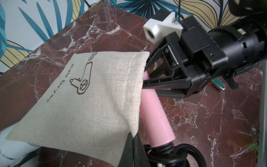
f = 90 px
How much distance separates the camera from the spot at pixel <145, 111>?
12.4 cm
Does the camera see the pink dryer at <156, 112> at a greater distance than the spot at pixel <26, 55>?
nope
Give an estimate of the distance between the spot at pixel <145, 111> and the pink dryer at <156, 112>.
1.5 cm
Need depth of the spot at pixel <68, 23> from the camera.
43.4 cm
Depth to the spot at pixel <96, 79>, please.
15.1 cm
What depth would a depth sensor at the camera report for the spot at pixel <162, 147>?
10.8 cm
